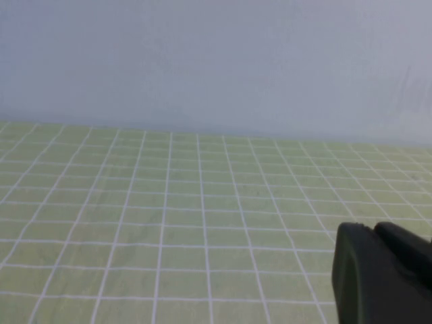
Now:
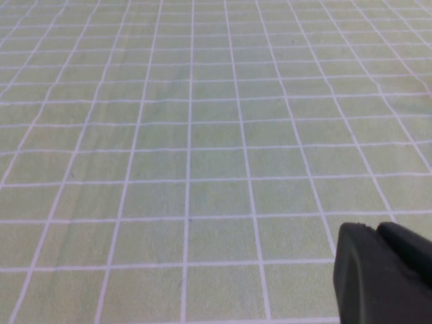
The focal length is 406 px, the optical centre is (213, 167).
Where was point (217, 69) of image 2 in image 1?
[188, 214]
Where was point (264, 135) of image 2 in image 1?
[229, 286]
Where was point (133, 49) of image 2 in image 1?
[111, 190]
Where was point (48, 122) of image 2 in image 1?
[17, 263]
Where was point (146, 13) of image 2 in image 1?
[126, 157]
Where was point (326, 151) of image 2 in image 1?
[287, 307]
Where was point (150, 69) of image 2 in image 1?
[124, 211]
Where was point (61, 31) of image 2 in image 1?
[43, 168]
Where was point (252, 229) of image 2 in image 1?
out of view
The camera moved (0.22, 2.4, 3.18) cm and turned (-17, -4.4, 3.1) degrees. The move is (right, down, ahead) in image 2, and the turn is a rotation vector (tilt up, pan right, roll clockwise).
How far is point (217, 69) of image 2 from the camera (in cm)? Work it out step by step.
Same point in image 1: (188, 214)
Lens distortion: small
Without the rotation = (188, 214) rotated by (17, 4.4, -3.1) degrees = (219, 93)
Parallax in y = 93 − 69 = 24 px
Pixels from centre = 93 − 167 = -74 px
Depth = (focal length × move down − pixels from centre × move ahead) ÷ parallax = (406 × 2.4 − (-74) × 3.18) ÷ 24 = (974.4 − (-235.32)) ÷ 24 = 1209.72 ÷ 24 = 50.4 cm
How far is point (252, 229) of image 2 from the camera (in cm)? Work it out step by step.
Same point in image 1: out of view, so can't triangulate
Depth ≈ 30.9 cm
